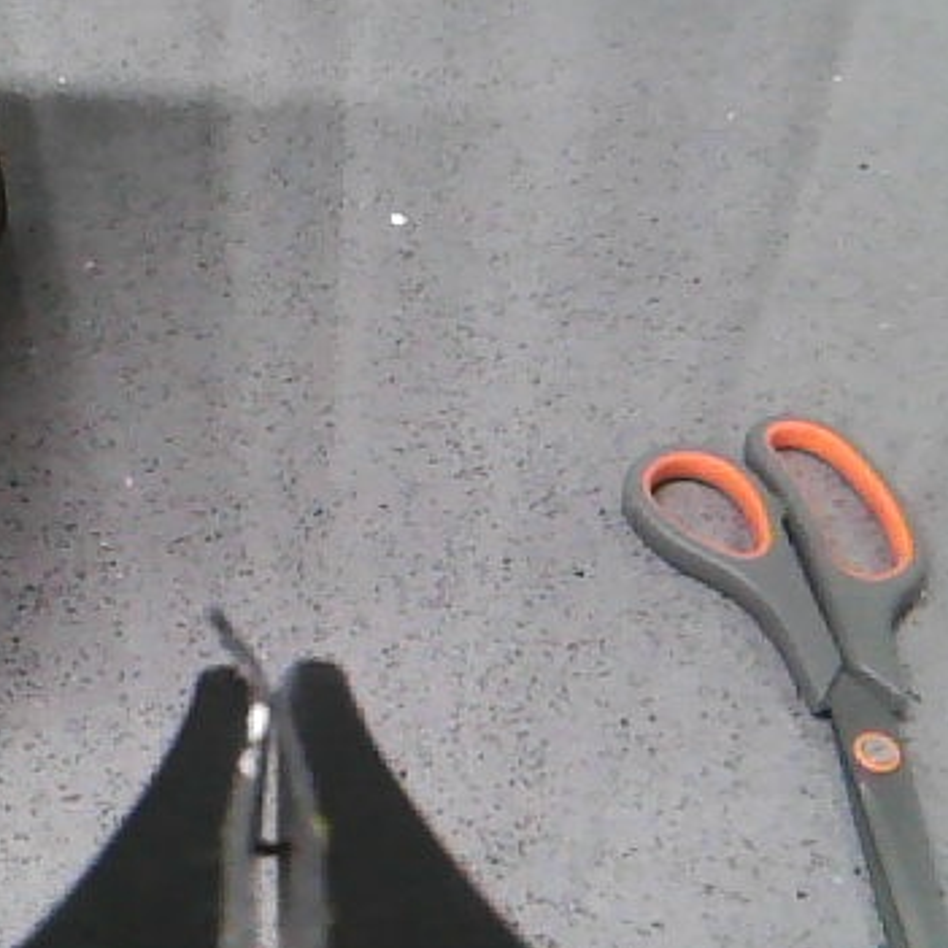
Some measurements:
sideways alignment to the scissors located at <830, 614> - 14.9 cm right.
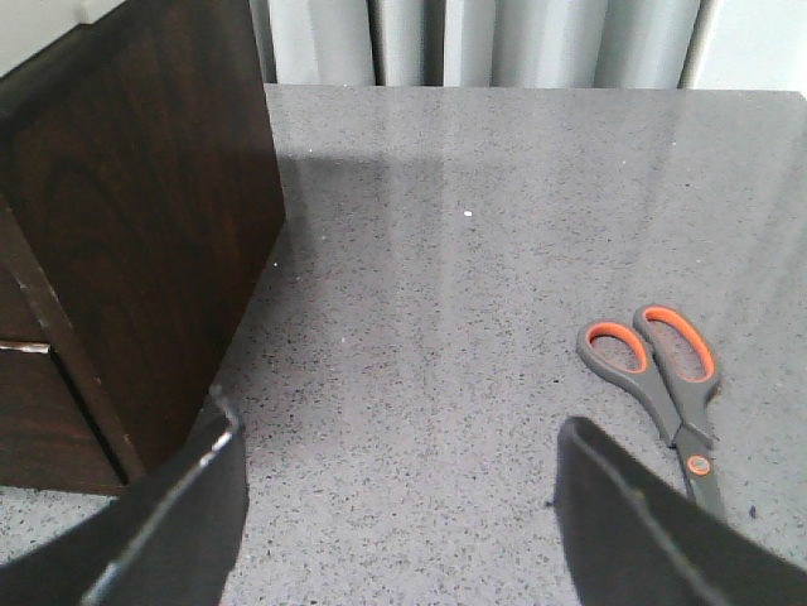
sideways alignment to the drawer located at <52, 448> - 16.3 cm left.
